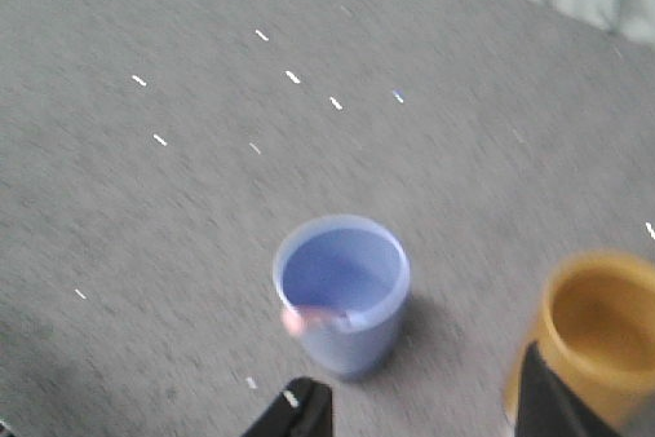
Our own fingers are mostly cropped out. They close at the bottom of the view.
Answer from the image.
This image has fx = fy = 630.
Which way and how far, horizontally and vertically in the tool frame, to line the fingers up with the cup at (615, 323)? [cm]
Shift 12.4 centimetres to the right and 11.5 centimetres down.
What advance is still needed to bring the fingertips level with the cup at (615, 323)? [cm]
26.0 centimetres ahead.
